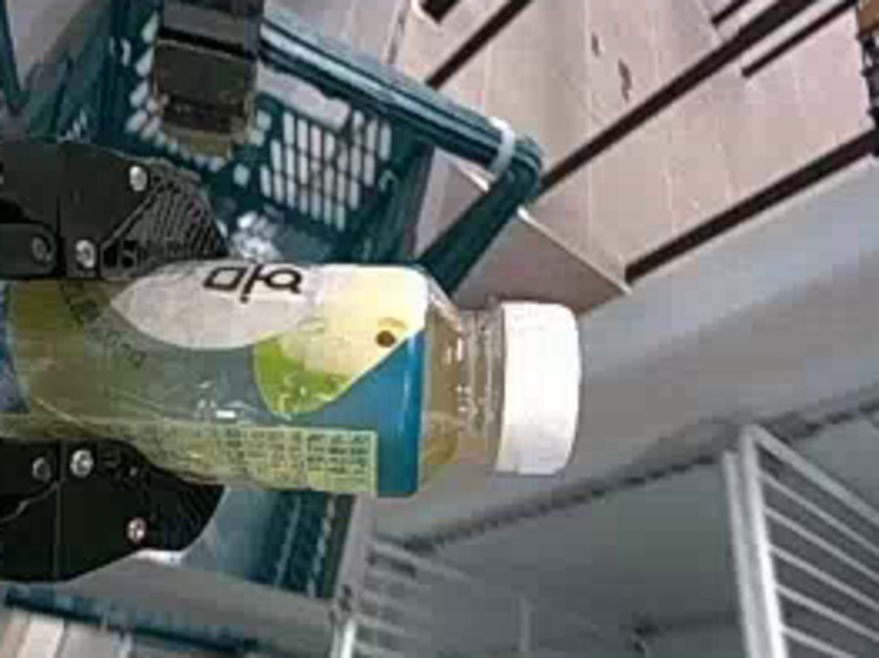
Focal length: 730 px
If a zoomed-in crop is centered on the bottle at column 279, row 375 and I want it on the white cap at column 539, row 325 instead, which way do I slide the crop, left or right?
right
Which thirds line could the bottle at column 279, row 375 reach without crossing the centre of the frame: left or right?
left
